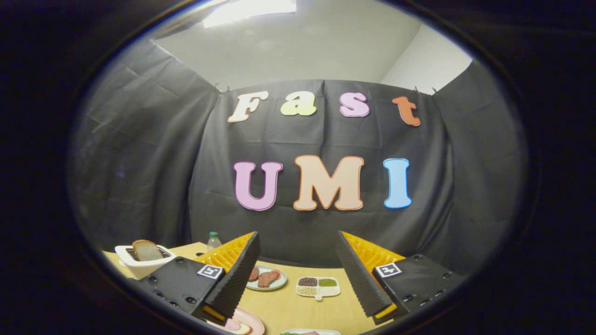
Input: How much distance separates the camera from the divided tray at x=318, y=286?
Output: About 409 millimeters.
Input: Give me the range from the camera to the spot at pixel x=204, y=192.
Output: 833 millimeters, roughly.
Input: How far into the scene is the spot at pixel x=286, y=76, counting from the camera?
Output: Maybe 1526 millimeters.
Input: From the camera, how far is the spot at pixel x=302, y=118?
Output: 816 millimeters from the camera.
